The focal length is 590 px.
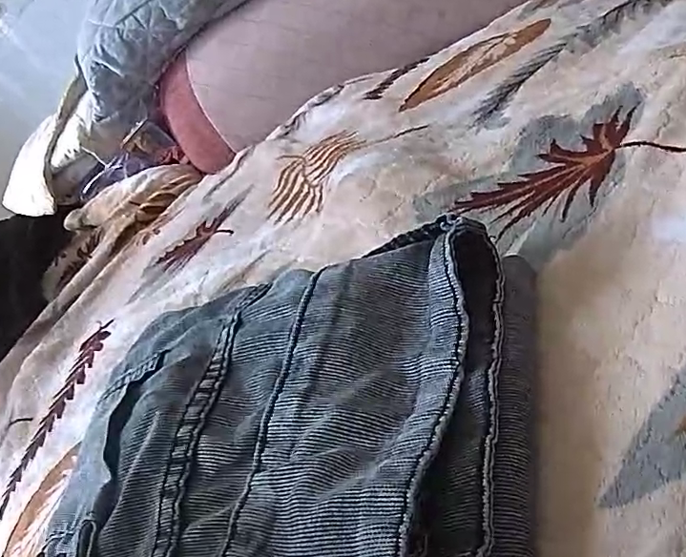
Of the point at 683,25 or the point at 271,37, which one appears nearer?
the point at 683,25

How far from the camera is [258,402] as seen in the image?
0.21 m

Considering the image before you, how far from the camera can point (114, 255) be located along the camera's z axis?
2.429 feet

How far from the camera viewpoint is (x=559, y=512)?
149 millimetres

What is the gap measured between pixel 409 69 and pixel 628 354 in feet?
1.70

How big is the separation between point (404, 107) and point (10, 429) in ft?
1.59

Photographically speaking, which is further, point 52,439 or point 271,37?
point 271,37

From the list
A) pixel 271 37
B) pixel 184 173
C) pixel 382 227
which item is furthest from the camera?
pixel 184 173

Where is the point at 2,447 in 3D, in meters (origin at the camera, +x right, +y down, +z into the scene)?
(-0.351, 0.147, 0.504)

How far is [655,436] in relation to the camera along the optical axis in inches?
5.76

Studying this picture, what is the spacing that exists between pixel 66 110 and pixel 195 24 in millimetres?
310

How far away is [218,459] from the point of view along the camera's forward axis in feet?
0.65

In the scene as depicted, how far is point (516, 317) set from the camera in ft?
0.68

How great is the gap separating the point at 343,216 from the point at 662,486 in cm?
26.6

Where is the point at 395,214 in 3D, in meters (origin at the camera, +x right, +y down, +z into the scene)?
(0.030, -0.038, 0.340)

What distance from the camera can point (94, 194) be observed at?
2.984 feet

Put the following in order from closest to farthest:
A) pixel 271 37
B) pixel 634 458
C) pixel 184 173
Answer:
pixel 634 458 < pixel 271 37 < pixel 184 173

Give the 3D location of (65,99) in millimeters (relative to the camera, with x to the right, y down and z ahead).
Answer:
(-480, -326, 902)

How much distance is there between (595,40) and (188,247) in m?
0.41

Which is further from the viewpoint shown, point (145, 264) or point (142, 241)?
point (142, 241)

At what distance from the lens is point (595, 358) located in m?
0.18

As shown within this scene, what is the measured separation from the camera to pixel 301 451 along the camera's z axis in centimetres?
18.4

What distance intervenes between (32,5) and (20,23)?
0.178ft
